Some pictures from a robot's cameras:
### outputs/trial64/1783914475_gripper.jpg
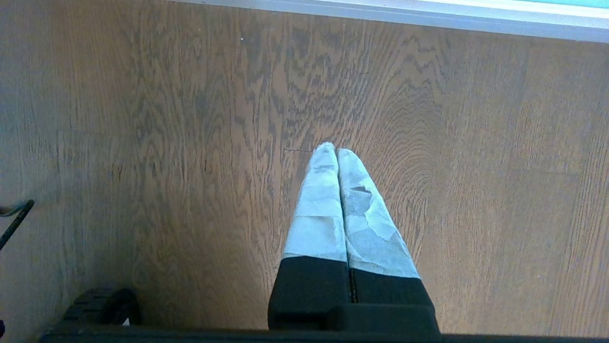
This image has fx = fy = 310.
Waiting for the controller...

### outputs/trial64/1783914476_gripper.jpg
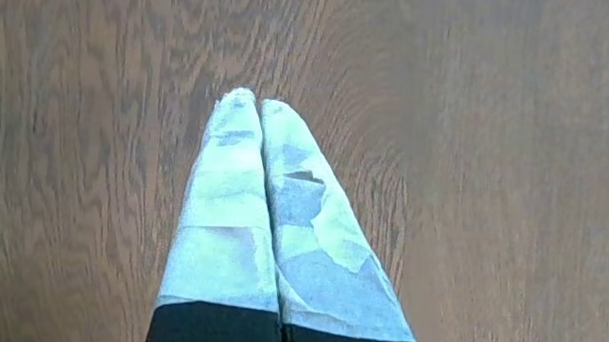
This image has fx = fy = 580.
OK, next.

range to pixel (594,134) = 70 cm
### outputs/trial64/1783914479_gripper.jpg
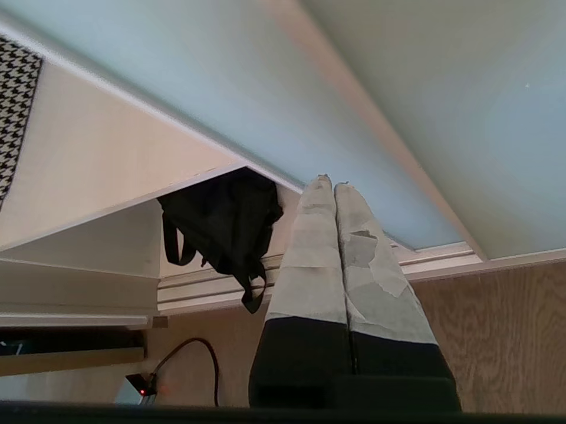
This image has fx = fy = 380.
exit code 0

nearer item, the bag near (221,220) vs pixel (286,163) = Pixel (286,163)
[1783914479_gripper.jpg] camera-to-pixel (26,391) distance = 152 cm
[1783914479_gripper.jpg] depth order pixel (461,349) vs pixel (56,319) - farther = Pixel (56,319)
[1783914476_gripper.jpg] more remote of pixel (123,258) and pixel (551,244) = Pixel (551,244)
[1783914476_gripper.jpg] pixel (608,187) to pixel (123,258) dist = 54 cm
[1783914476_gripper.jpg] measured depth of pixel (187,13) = 61 cm
